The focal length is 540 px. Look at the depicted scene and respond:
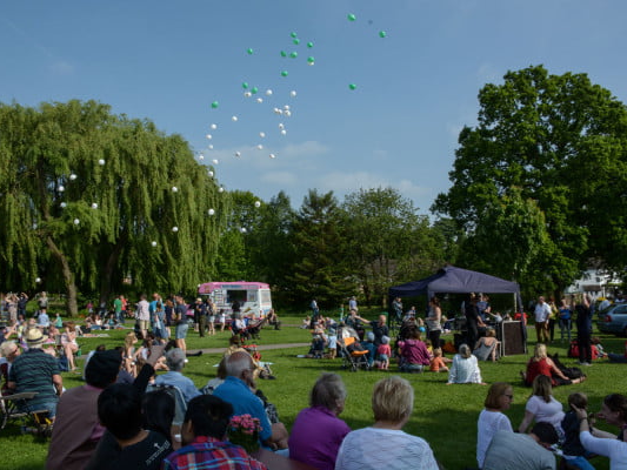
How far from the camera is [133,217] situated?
26805 mm

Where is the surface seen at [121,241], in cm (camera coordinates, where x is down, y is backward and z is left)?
(34, -2808, 996)

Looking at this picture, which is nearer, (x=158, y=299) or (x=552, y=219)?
(x=158, y=299)

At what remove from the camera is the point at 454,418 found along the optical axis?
26.1 feet

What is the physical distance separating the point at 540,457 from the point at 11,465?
17.9ft

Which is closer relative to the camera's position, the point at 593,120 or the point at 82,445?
the point at 82,445

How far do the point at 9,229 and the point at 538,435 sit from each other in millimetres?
25305

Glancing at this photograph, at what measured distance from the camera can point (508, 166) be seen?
97.4ft

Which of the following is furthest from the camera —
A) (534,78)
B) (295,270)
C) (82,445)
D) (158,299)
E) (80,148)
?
(295,270)

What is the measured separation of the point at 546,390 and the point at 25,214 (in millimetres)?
25283

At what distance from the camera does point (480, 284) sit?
15971mm

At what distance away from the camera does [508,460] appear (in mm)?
3879

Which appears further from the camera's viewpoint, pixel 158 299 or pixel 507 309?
pixel 507 309

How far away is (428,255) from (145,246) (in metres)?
25.2

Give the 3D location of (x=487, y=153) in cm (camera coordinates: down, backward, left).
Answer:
(-450, -3021, -958)

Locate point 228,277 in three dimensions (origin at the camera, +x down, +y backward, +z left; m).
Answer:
(3.91, -49.44, 7.72)

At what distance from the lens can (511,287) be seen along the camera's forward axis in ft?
52.6

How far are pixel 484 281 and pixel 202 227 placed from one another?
16.5 meters

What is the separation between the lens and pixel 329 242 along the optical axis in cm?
4626

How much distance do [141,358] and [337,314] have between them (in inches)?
1195

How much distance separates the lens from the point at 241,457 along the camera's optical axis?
104 inches

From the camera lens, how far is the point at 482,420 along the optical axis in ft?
15.8

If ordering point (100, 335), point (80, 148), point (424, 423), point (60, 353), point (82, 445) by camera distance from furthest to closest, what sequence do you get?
point (80, 148) > point (100, 335) > point (60, 353) > point (424, 423) > point (82, 445)
